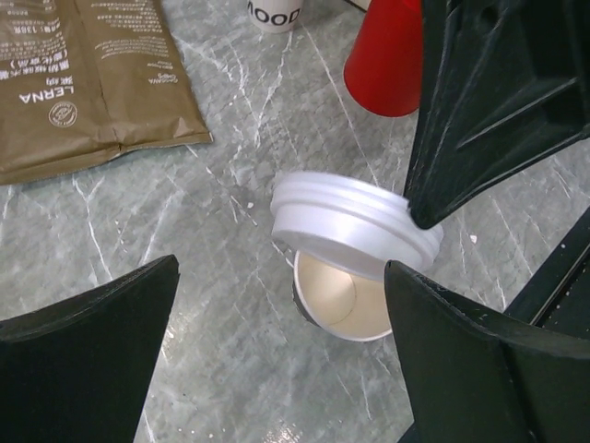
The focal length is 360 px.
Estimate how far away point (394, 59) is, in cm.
35.1
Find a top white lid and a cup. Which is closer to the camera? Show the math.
Top white lid: at (347, 221), depth ~ 15.5 cm
Cup: at (273, 16), depth ~ 41.1 cm
Comparison: 15.5 < 41.1
Closer: top white lid
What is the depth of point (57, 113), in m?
0.336
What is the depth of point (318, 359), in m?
0.332
